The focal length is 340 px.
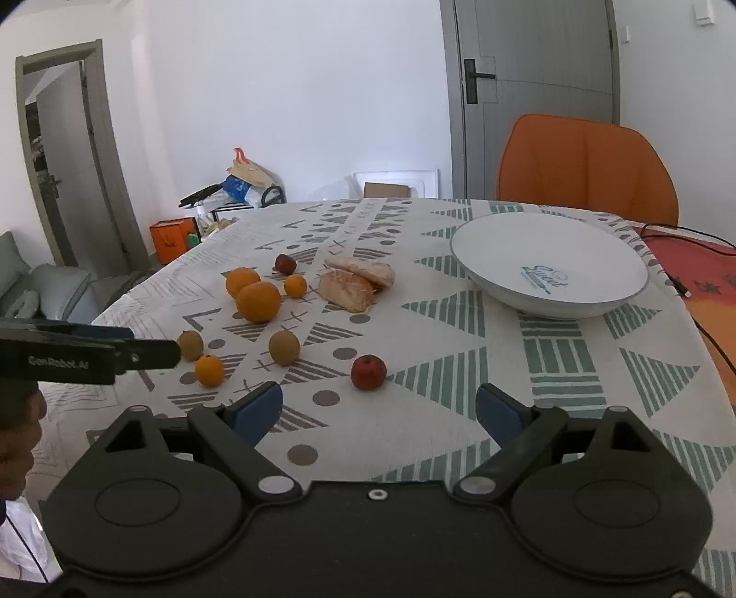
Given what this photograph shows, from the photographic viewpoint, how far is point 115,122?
1797 mm

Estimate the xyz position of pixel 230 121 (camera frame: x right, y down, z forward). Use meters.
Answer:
(-0.934, -1.154, 1.809)

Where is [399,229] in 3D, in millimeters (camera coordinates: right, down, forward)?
(29, -103, 464)

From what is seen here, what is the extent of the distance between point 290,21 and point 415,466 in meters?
2.110

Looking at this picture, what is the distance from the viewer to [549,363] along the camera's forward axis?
0.235m

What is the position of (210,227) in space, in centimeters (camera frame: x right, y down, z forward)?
(-109.2, -49.9, 201.0)

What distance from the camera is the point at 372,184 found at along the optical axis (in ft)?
5.878

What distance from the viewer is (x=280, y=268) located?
389mm

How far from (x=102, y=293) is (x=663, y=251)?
3.245 metres

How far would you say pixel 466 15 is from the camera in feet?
3.869

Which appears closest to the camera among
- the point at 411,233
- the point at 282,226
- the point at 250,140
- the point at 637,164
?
the point at 411,233

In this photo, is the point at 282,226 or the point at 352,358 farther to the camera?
the point at 282,226

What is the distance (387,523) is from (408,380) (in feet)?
0.633

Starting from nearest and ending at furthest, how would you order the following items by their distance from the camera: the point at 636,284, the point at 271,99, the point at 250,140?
1. the point at 636,284
2. the point at 271,99
3. the point at 250,140

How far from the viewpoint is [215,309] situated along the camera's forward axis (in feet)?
1.134

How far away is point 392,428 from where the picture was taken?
20.4cm

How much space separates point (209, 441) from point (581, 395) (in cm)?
22.8

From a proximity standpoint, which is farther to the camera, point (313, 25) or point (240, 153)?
point (240, 153)

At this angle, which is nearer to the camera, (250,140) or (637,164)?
(637,164)

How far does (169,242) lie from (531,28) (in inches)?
107.79

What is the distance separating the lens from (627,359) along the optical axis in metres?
0.222

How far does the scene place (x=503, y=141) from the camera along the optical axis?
1497 mm

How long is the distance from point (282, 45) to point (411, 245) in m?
1.833
